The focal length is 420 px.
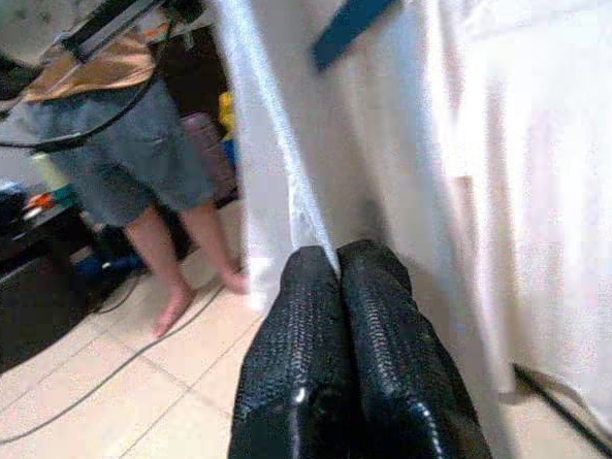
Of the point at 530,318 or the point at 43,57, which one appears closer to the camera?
the point at 43,57

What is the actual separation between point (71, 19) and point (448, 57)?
24.17 inches

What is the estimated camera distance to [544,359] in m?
0.82

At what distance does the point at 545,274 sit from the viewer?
722mm

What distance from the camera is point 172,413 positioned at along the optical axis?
42.27 inches

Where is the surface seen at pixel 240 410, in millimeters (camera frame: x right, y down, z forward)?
(-9, 26, 61)

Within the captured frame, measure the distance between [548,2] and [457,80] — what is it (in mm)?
173

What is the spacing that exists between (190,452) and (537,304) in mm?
806

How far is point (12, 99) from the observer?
261 millimetres

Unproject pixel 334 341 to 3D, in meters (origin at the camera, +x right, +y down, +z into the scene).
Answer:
(0.004, 0.017, 0.062)

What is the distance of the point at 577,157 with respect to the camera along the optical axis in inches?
23.57

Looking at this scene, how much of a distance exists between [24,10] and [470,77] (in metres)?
0.59

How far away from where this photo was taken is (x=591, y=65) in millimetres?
538

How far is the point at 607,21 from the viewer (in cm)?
50.5

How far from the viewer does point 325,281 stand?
7.3 centimetres

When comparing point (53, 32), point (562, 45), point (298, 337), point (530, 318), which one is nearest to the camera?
point (298, 337)

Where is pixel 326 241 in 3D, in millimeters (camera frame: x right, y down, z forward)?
(4, 3, 86)

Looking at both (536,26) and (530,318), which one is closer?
(536,26)

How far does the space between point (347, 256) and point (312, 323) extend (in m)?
0.02

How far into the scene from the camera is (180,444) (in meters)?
0.98

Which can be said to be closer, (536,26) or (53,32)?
(53,32)

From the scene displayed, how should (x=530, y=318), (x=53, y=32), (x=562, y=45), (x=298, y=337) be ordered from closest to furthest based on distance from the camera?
(x=298, y=337)
(x=53, y=32)
(x=562, y=45)
(x=530, y=318)

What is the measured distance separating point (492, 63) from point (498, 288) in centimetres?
40.0
